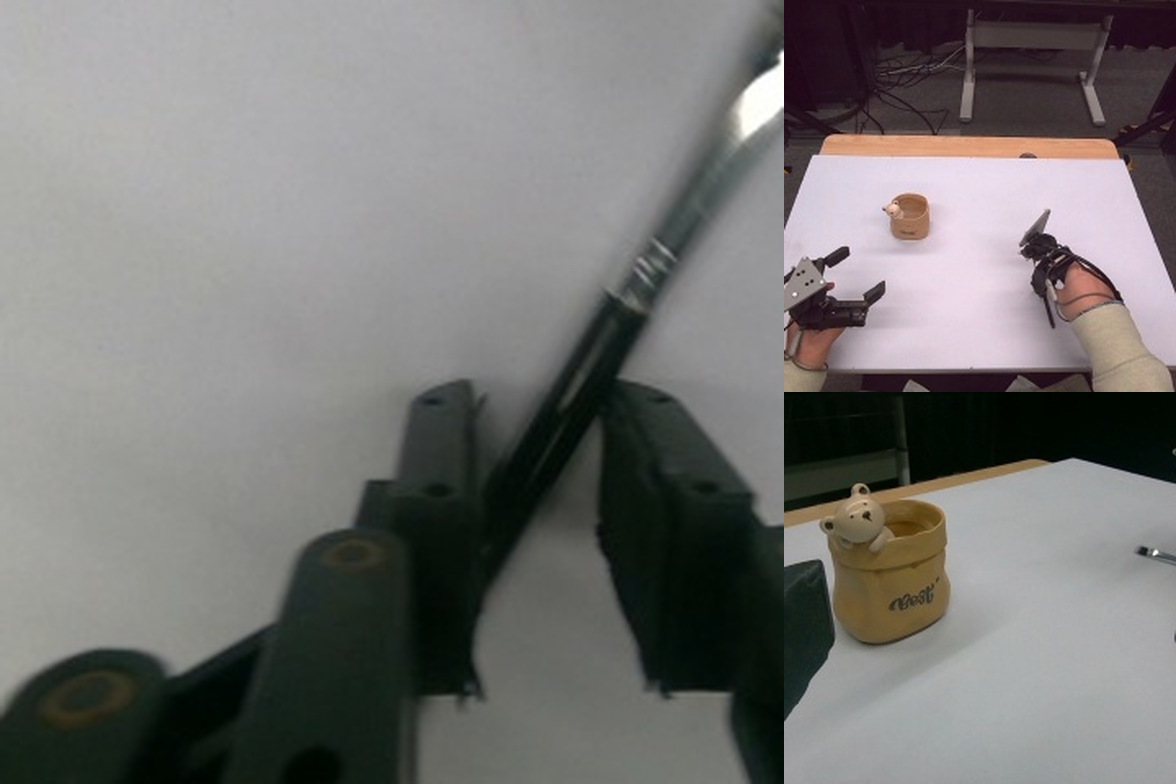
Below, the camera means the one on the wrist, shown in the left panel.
Input: What's the camera's distance to point (690, 400)?
Output: about 10.3 centimetres
Input: What's the camera's distance to point (527, 57)?
Output: about 9.3 centimetres
Input: What's the camera's distance to the metal ferrule seen at (674, 236)?
Output: about 9.7 centimetres
Input: What's the camera's distance to point (740, 458)?
Output: about 10.4 centimetres
Input: What's the camera's distance to point (605, 210)?
Output: about 9.7 centimetres
